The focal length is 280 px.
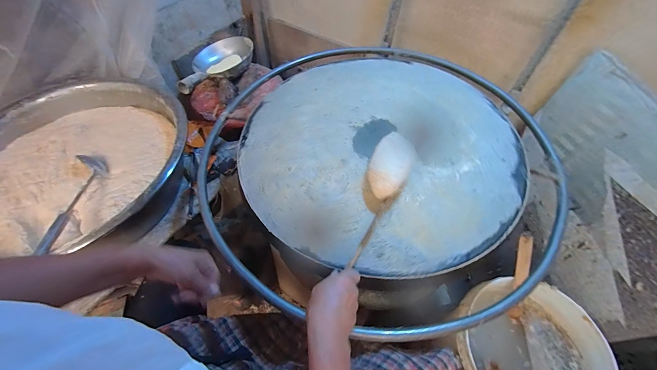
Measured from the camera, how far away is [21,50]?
78.1cm

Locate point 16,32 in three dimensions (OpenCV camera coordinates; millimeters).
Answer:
(-837, -408, 756)

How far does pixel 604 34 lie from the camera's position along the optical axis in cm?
71.0

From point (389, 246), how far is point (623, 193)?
59.5cm

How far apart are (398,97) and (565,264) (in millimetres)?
646

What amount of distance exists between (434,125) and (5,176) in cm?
111.4

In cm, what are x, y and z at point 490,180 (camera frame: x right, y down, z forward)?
(33.4, -0.8, 58.3)

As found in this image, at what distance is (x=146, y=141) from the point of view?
82.5 centimetres

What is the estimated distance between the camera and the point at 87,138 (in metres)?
0.822

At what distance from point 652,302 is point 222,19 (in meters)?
1.596

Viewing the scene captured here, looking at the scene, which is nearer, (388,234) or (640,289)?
(388,234)

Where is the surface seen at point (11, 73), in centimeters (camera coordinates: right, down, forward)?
(-88.7, -31.1, 78.8)

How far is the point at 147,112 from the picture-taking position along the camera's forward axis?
884 mm

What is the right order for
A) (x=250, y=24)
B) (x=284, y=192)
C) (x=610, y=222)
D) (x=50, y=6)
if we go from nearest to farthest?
(x=284, y=192) → (x=610, y=222) → (x=50, y=6) → (x=250, y=24)

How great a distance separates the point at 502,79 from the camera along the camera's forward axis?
893 mm

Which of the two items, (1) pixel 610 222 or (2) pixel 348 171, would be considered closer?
(2) pixel 348 171

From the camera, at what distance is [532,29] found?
0.773 meters

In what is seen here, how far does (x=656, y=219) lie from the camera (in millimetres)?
593

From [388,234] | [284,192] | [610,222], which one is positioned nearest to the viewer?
[388,234]

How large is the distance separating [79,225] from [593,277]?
1274 millimetres

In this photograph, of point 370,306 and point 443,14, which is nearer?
point 370,306

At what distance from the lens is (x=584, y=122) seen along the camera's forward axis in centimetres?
71.8

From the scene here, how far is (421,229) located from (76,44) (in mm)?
1098
